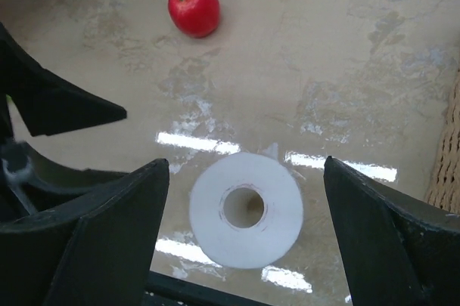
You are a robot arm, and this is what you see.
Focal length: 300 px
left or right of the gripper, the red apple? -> Left.
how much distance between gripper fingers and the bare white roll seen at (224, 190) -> 14.7 centimeters.
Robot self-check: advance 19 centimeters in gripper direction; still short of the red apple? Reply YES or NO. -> YES.
